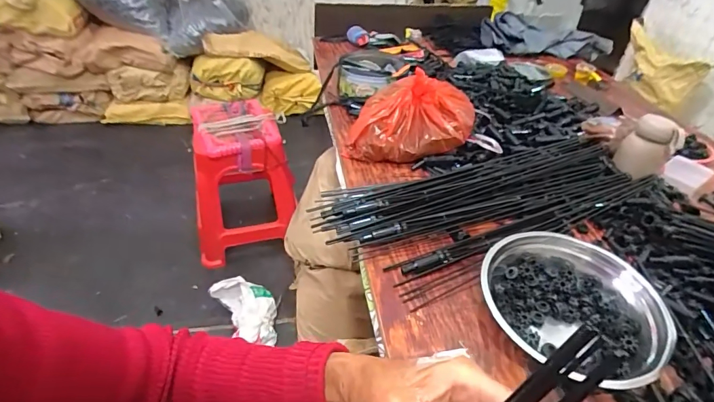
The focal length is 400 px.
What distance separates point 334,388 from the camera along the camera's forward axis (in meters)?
0.289

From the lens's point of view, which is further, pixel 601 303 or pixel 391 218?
pixel 391 218

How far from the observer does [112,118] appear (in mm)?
2311

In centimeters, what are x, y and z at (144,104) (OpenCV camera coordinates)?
(-121.0, -55.0, 229.4)

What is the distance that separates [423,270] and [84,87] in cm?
241.5

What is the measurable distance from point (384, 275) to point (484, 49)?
1.061 m

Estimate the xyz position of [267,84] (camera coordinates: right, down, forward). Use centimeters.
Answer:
(-54.4, -70.4, 244.0)

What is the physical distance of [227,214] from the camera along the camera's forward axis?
6.316ft

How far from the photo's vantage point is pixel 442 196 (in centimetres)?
68.7

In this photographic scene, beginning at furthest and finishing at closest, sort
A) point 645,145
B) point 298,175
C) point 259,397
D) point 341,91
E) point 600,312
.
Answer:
point 298,175 > point 341,91 > point 645,145 > point 600,312 > point 259,397

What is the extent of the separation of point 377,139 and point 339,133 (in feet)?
0.513

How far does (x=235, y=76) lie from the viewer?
2.257 metres

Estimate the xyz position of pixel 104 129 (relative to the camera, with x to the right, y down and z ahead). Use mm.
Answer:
(-1432, -406, 2285)

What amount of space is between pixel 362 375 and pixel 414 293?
31.2 centimetres

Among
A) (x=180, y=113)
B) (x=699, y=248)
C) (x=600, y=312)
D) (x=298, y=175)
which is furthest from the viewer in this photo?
(x=180, y=113)

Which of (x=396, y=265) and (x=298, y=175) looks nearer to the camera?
(x=396, y=265)

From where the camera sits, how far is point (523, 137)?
34.40 inches

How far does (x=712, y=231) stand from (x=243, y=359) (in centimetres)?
77.4

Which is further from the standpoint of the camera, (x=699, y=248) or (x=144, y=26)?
(x=144, y=26)

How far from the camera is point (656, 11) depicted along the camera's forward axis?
207.0cm

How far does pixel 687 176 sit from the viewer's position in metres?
0.826

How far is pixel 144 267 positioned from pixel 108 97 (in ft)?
3.752

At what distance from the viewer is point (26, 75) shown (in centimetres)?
210.1
